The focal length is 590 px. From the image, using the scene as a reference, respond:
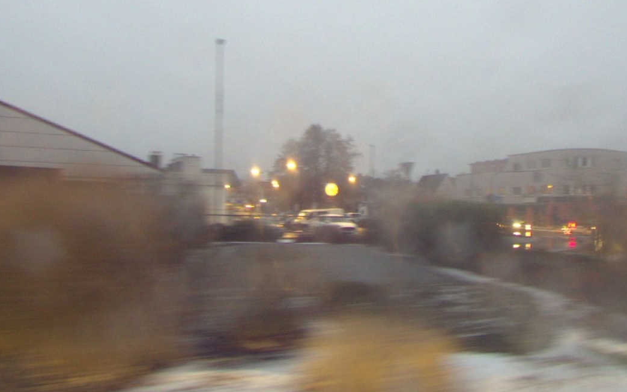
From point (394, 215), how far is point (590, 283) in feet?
21.3

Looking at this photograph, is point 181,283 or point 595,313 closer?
point 181,283

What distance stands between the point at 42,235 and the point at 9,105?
2709cm

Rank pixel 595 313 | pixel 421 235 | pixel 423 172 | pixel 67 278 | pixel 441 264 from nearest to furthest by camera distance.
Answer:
1. pixel 67 278
2. pixel 595 313
3. pixel 441 264
4. pixel 421 235
5. pixel 423 172

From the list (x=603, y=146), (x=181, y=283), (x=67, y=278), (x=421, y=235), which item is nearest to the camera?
(x=67, y=278)

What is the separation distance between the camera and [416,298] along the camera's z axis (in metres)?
5.43

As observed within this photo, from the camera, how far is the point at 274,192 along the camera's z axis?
199ft

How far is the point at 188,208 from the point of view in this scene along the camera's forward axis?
35.1 feet

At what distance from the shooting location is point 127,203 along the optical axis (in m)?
4.29

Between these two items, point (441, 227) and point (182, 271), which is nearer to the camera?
point (182, 271)

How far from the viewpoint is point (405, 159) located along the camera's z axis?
28.3 metres

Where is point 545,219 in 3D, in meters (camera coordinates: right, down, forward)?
(5.02, 0.49, 12.84)

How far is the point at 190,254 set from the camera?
17.2ft

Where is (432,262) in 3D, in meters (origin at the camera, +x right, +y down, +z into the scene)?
(1.90, 1.01, 9.42)

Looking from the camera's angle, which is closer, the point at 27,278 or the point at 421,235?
the point at 27,278

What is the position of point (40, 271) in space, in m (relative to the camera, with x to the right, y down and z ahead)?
(-1.94, 0.52, 4.17)

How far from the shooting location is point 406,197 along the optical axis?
12.3 metres

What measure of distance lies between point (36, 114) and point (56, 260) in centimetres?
2718

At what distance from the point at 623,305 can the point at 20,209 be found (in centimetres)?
518

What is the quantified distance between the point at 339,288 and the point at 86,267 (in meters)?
2.42

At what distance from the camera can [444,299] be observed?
540cm

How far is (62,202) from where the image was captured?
13.9 ft

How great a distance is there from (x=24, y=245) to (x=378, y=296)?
10.1ft
